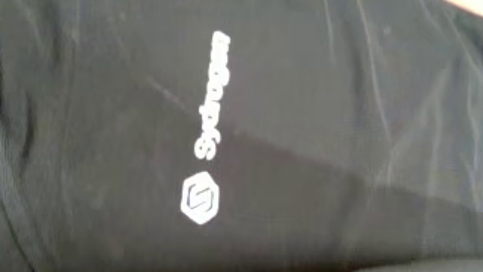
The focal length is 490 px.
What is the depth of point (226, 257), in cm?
25.8
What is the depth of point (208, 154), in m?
0.248
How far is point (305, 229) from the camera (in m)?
0.292
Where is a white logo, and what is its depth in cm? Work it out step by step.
Position in the image: (201, 189)
Opposite edges: (200, 172), (200, 223)
Size in pixels = 223 - 172 = 51 px
Actual size ~ 2.6 cm
Distance from the camera = focal length * actual size / size in pixels = 490 * 2.6 / 51 = 25.0 cm
